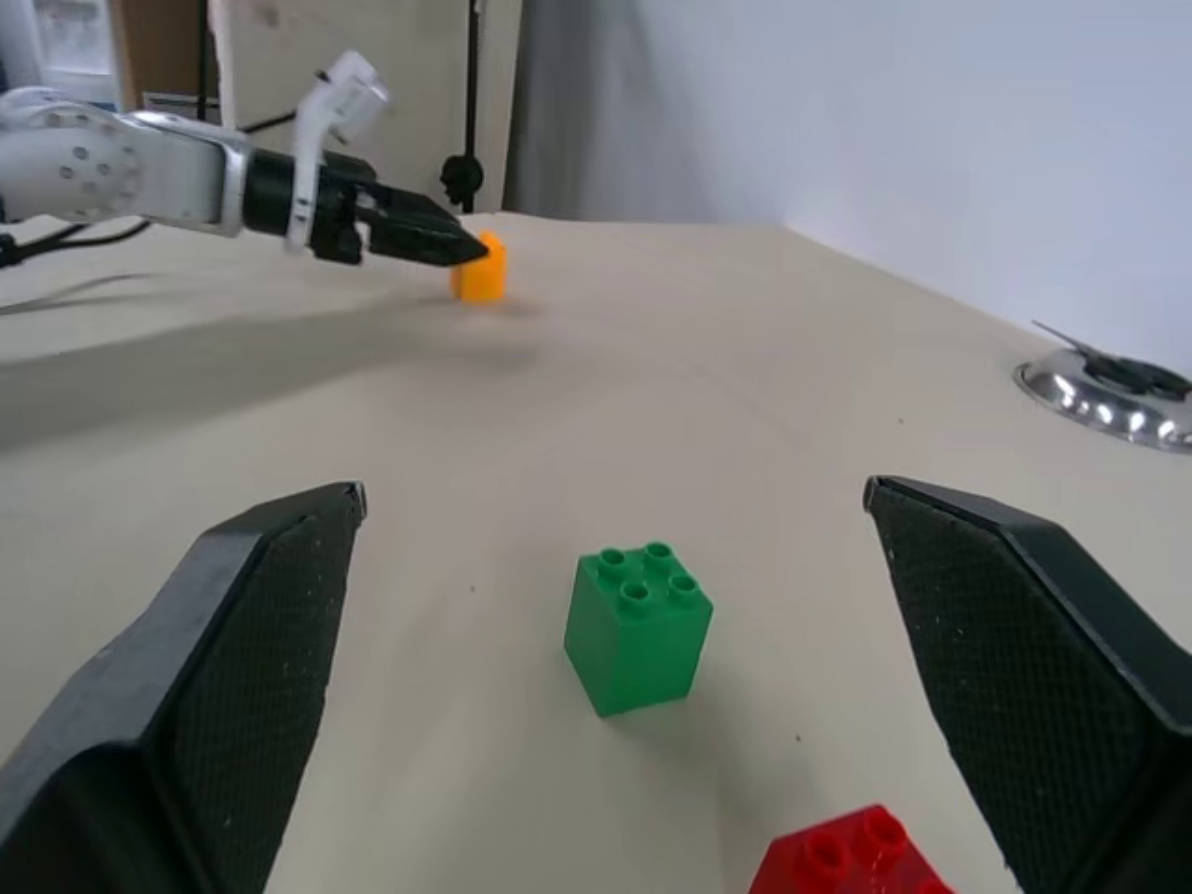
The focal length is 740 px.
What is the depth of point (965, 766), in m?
0.079
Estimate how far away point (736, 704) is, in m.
0.236
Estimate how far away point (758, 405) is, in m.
0.441
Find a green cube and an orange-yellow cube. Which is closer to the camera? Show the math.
Green cube: pixel (639, 619), depth ≈ 20.5 cm
Orange-yellow cube: pixel (477, 280), depth ≈ 50.0 cm
Comparison: 20.5 < 50.0
Answer: green cube
